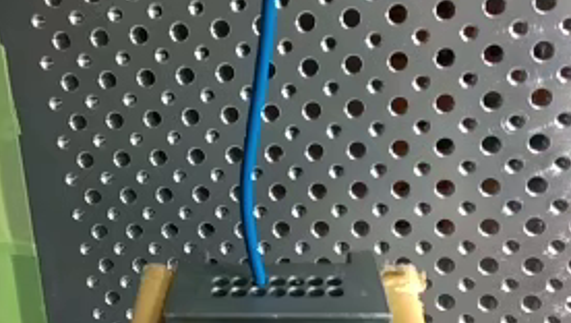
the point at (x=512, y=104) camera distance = 281 mm
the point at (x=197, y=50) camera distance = 298 mm
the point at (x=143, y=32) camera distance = 303 mm
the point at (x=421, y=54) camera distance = 281 mm
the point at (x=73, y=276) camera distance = 344 mm
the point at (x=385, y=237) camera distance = 308 mm
